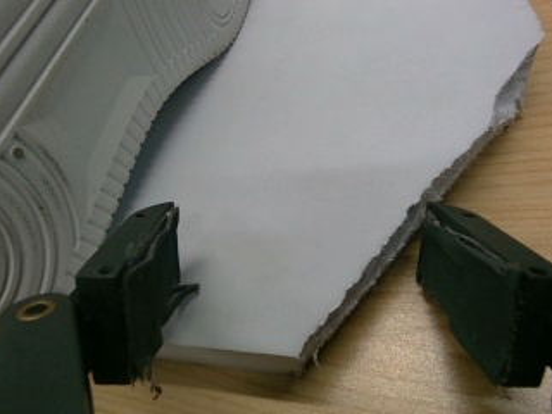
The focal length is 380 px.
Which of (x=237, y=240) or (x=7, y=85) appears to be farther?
(x=237, y=240)

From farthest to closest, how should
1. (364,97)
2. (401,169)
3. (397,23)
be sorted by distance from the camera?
(397,23) > (364,97) > (401,169)

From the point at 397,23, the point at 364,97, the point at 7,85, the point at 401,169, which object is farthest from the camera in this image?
the point at 397,23

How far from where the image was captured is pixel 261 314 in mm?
95

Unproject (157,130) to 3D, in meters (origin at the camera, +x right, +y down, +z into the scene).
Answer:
(-0.050, -0.033, 0.158)

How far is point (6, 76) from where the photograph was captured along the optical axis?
8.6cm

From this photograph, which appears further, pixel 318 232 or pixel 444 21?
pixel 444 21

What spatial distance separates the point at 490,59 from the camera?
0.407 feet

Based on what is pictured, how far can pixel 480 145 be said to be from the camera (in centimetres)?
11.0

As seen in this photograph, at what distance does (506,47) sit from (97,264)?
0.139 meters

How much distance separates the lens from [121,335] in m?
0.067

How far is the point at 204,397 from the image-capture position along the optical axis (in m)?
0.106

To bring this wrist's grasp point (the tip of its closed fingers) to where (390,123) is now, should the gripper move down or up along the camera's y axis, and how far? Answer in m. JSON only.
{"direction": "up", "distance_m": 0.033}

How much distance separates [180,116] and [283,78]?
0.153 feet

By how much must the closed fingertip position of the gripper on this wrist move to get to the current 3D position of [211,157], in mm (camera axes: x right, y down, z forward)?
(-30, -24, 24)

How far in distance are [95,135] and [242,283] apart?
0.063 metres

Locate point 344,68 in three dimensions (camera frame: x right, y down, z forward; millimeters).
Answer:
(26, -54, 145)

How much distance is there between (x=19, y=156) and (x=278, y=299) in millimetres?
73

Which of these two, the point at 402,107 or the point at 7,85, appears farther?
the point at 402,107

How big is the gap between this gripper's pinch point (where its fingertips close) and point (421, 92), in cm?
6.2

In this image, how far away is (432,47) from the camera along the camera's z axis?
0.137 metres

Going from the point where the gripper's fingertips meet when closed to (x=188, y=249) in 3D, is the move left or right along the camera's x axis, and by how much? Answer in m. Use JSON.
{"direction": "left", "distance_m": 0.033}

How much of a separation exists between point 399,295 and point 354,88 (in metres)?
0.074

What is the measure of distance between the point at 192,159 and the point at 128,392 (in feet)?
0.263

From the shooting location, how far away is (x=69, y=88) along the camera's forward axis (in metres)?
0.102

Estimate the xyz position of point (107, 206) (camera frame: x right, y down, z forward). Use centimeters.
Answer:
(-5.3, 0.0, 11.6)

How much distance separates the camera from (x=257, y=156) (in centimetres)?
13.0
